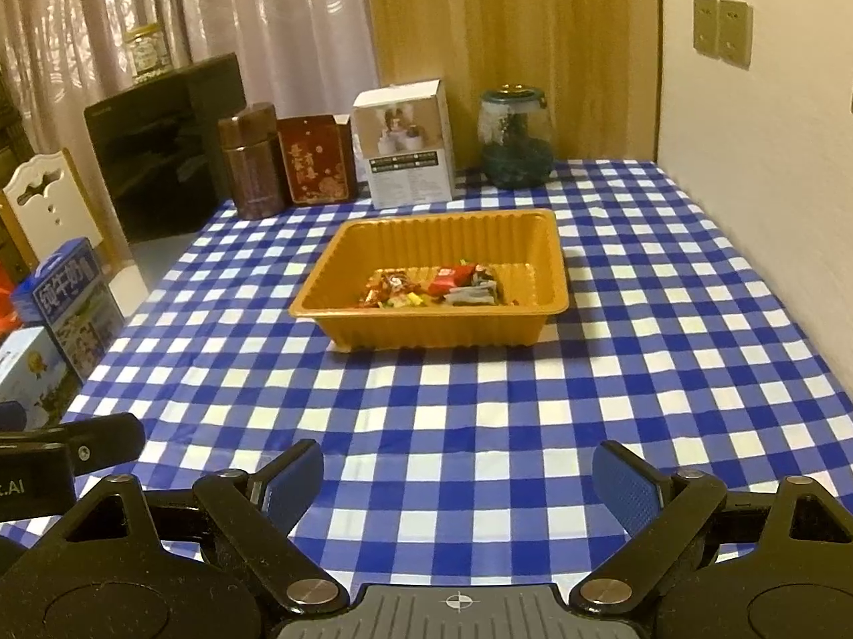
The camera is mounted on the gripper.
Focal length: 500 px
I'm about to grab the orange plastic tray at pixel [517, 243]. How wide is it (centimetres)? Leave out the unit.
27.2

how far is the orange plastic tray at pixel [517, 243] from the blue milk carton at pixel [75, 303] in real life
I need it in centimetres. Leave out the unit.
95.5

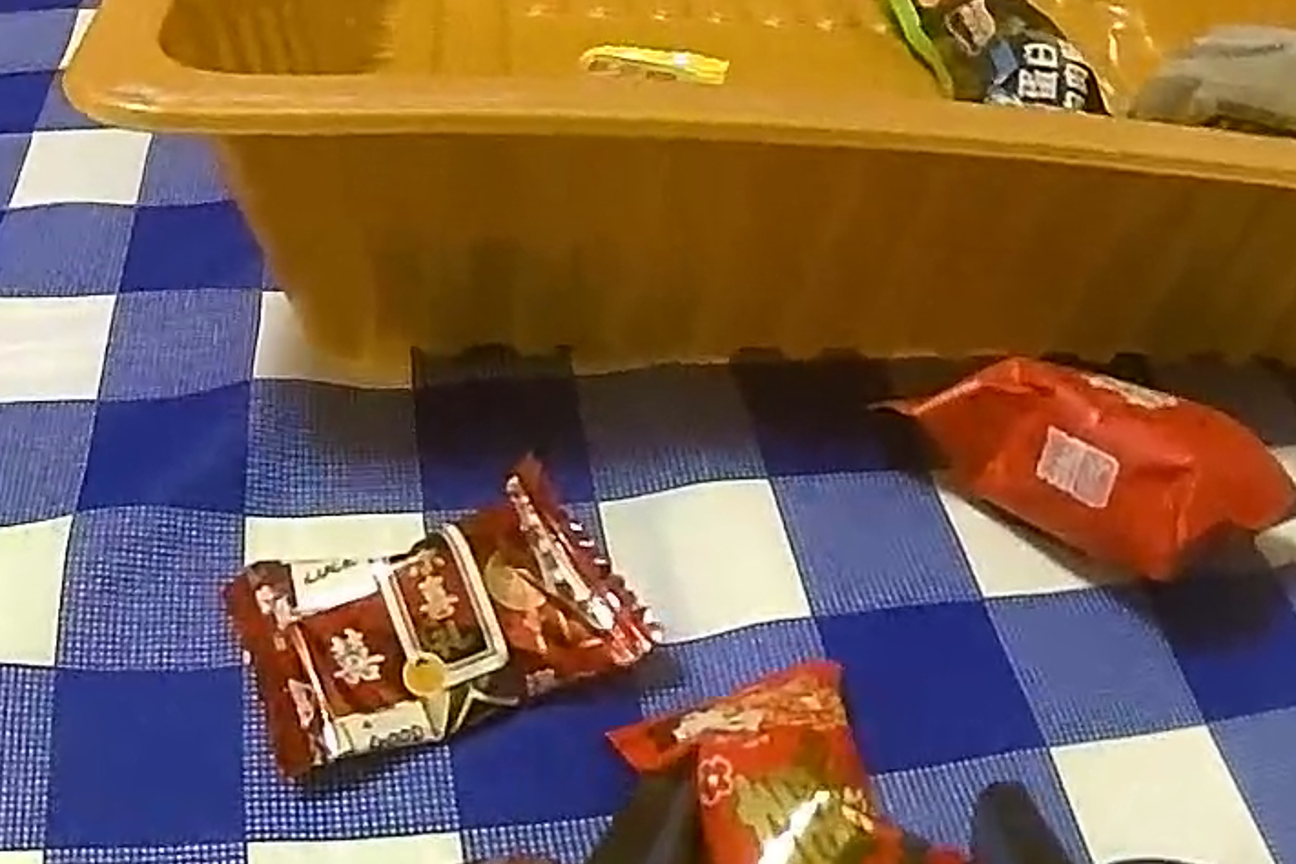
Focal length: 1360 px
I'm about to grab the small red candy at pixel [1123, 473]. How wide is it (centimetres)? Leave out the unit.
2.6

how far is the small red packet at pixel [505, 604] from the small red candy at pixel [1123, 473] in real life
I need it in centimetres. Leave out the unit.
9.1

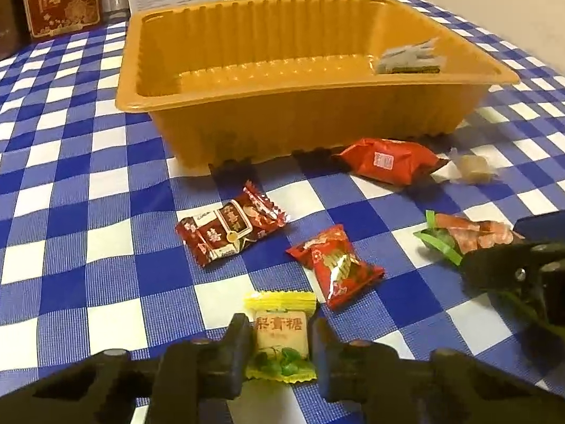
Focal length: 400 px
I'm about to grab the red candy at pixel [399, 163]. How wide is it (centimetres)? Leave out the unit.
2.6

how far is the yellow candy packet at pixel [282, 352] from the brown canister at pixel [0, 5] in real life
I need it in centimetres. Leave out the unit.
56.9

